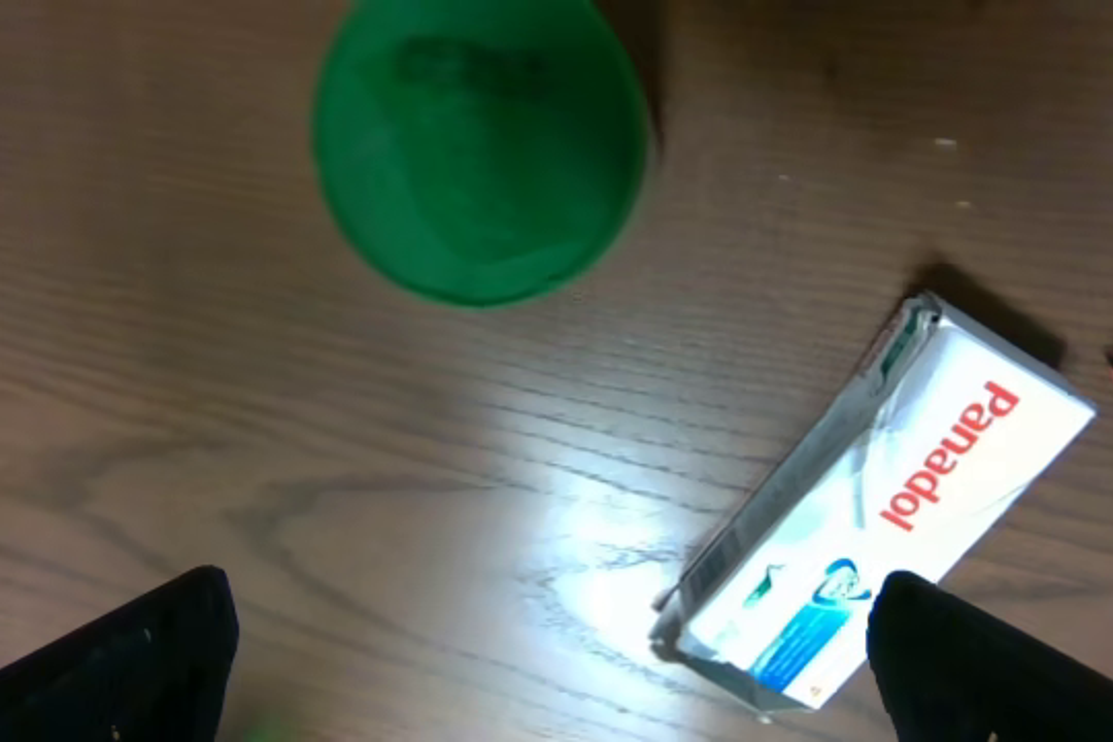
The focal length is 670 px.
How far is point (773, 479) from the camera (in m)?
0.212
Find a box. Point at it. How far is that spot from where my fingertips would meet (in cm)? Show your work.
Where the fingertips would meet: at (536, 608), depth ≈ 9.5 cm
Box: at (889, 506), depth ≈ 18.4 cm
Forward = object depth − fingertip depth = 18.4 − 9.5 = 8.9 cm
Right of the fingertips ≈ 9.6 cm
Down from the fingertips ≈ 0.3 cm
Total distance = √(forward² + right² + down²) = √(8.9² + 9.6² + 0.3²) = 13.1 cm
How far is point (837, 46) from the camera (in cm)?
17.9
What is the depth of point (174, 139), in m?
0.224
